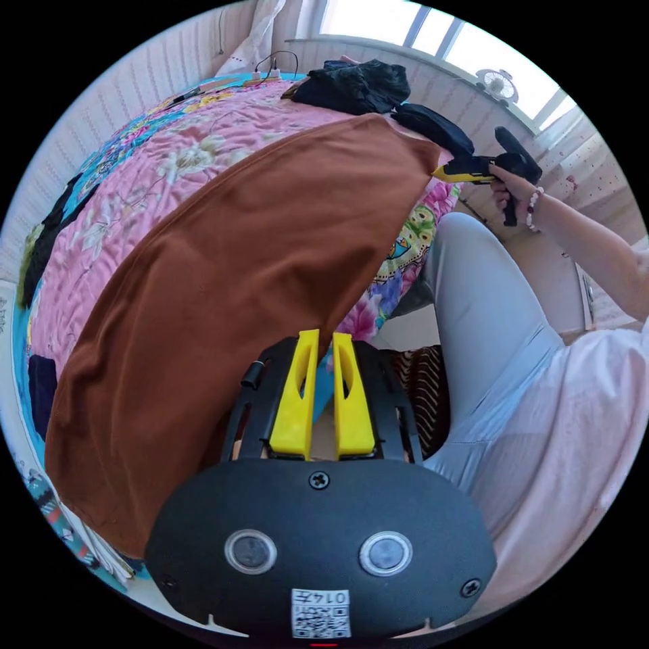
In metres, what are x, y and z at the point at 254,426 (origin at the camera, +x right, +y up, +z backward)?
(-0.028, -0.037, -0.065)

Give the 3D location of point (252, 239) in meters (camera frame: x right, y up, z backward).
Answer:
(-0.093, 0.115, -0.215)

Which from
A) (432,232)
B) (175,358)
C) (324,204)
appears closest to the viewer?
(175,358)

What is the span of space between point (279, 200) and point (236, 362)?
21.9cm

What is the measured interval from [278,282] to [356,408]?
0.173 metres

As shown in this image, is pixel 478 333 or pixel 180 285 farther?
pixel 478 333

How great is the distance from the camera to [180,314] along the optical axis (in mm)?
177

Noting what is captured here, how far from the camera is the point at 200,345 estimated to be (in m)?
0.180

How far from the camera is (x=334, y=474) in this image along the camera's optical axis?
0.157 feet

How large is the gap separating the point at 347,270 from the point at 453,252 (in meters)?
0.249

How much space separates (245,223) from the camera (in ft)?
0.707

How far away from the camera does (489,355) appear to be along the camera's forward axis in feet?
0.694

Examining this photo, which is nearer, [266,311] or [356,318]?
[266,311]

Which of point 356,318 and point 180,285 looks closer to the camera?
point 180,285

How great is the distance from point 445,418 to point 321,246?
0.341m

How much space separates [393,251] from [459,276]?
136mm

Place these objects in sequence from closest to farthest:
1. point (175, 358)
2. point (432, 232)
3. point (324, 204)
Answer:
point (175, 358)
point (324, 204)
point (432, 232)

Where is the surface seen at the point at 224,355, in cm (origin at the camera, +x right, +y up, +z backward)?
(-10.7, -2.6, -18.3)

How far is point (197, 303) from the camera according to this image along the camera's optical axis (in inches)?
7.28

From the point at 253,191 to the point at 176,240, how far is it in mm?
124

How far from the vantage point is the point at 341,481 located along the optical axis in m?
0.046

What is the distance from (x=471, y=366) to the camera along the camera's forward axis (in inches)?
9.21

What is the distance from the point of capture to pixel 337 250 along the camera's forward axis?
0.222 meters
